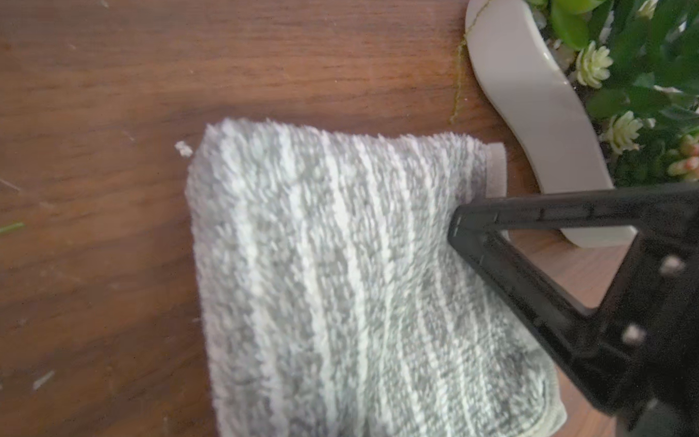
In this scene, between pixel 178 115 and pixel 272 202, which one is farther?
pixel 178 115

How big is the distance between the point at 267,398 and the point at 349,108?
11.8 centimetres

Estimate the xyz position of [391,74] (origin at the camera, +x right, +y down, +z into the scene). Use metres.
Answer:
(0.022, -0.065, 0.179)

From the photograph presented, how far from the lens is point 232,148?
93mm

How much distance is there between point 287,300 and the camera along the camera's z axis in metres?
0.095

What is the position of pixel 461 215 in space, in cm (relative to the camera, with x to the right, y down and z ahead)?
(4.4, -0.1, 13.2)

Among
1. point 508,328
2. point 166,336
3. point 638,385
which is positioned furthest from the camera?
point 508,328

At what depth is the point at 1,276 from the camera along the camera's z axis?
100 mm

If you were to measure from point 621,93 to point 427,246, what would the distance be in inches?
4.57

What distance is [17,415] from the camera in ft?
0.304

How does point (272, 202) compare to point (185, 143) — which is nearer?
point (272, 202)

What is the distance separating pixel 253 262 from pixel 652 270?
110 millimetres

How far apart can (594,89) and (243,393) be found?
0.192 metres

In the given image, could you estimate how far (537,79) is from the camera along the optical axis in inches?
6.62

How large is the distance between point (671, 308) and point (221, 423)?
4.82 inches

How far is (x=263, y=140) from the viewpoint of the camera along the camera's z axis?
96mm

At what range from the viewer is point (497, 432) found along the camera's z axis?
12.7 centimetres

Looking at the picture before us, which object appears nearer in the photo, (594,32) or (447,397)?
(447,397)

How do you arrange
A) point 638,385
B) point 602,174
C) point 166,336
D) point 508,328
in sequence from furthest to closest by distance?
point 602,174 > point 508,328 > point 166,336 > point 638,385

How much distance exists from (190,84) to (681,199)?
0.506 feet

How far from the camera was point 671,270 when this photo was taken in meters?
0.084

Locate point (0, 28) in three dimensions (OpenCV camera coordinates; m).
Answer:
(-0.094, -0.047, 0.111)

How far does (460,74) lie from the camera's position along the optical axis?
0.660 feet
